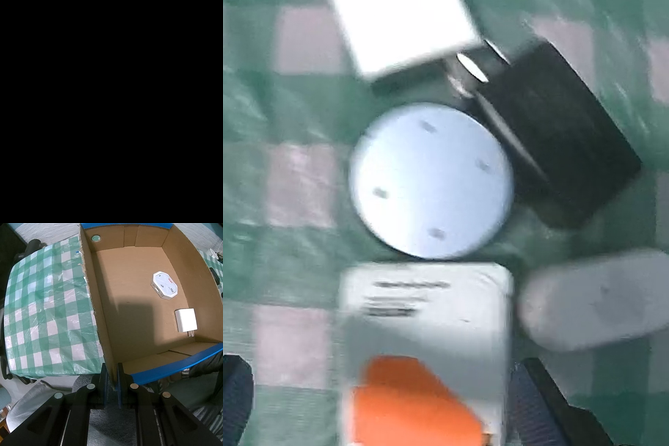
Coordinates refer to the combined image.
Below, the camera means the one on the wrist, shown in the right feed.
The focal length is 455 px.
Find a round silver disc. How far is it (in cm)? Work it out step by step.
Location: (431, 179)
Opposite edges: (359, 143), (504, 221)
Apparent span = √((504 - 359)² + (221 - 143)²) = 165 px
Actual span ≈ 6.0 cm
Distance from the camera = focal length × actual span / apparent span = 455 × 6.0 / 165 = 16.5 cm
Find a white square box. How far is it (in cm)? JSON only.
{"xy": [401, 7], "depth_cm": 16.3}
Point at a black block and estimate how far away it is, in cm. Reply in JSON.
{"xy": [558, 132], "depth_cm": 14.8}
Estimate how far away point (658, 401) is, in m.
0.17
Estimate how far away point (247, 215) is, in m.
0.19
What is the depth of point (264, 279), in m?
0.19
